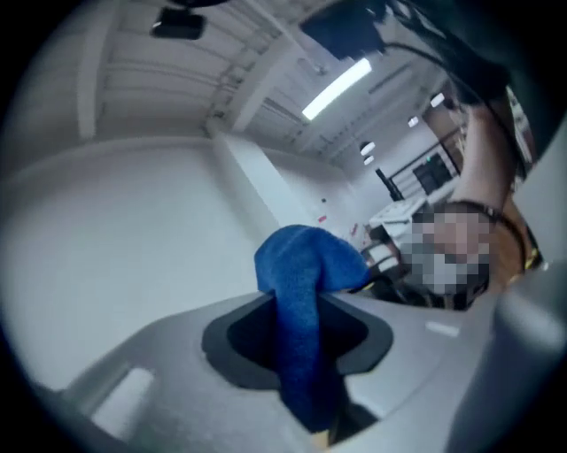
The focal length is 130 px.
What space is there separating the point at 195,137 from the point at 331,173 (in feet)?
13.04

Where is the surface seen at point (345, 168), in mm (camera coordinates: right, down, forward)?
(2385, -2309, 4990)

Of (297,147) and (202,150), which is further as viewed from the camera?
(297,147)

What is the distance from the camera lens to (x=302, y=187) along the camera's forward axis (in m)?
2.28

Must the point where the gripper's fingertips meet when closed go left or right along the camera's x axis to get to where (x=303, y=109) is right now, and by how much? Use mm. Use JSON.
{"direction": "right", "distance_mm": 280}

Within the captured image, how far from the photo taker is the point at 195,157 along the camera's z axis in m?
1.11

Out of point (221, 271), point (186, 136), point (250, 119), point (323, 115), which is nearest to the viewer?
point (221, 271)

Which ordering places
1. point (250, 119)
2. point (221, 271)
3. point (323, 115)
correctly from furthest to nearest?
point (323, 115), point (250, 119), point (221, 271)

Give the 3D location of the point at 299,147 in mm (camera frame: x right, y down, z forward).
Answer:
(277, -1807, 2844)

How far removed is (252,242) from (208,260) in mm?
391

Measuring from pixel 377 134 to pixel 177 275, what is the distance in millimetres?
6314

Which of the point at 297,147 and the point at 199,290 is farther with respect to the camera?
the point at 297,147

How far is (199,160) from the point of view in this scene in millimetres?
1126

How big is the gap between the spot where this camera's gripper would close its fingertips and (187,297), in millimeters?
875

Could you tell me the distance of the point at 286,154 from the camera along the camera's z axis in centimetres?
247.6

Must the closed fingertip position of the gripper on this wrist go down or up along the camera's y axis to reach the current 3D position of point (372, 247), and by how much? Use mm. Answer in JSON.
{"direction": "up", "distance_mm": 25}

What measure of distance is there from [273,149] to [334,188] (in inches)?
81.43

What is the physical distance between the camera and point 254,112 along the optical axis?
130.1 centimetres

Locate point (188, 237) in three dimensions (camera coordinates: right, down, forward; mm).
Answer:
(-683, 91, 785)

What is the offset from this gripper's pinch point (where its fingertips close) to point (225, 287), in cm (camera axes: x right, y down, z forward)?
(-42.8, 37.6, 68.7)

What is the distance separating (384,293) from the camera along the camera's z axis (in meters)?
0.10

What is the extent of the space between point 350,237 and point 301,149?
2230mm

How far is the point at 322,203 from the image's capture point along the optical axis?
2.45 metres

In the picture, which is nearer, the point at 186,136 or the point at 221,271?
the point at 221,271

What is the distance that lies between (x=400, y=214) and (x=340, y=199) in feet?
11.47

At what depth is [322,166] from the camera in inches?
151.05

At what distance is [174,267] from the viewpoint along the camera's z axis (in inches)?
25.49
